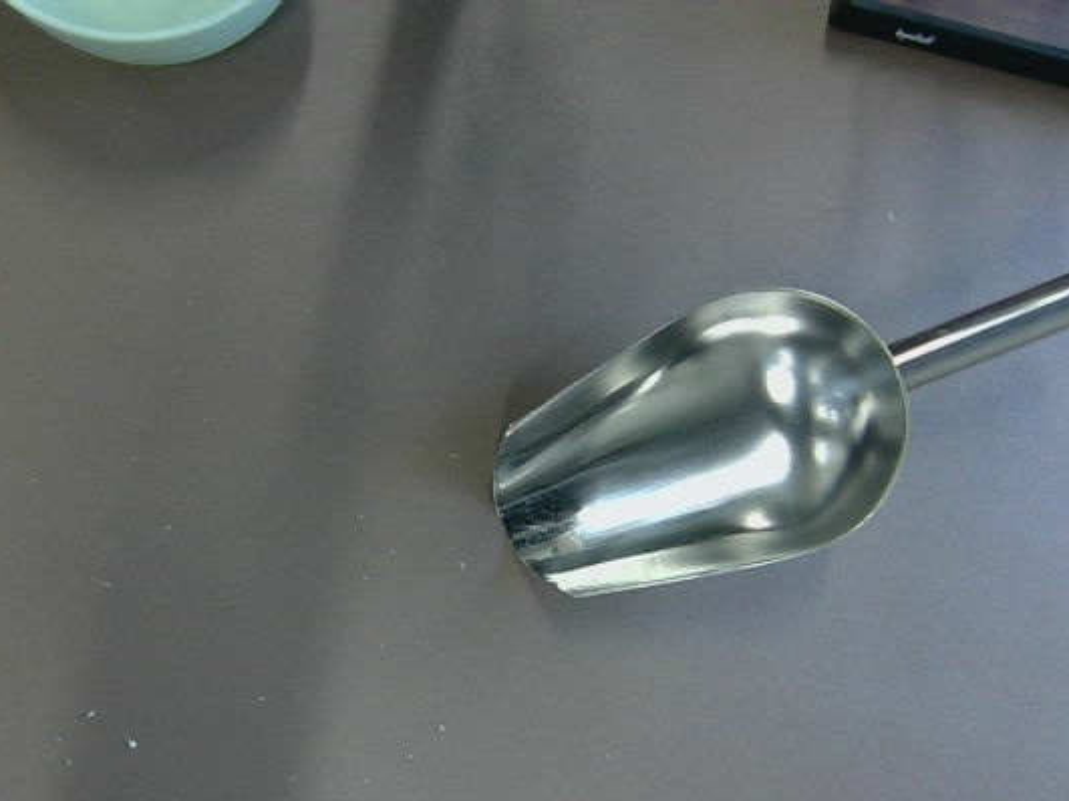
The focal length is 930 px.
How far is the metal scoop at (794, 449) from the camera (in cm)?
32.9
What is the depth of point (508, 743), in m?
0.357
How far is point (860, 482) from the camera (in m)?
0.330
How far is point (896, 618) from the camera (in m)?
0.365
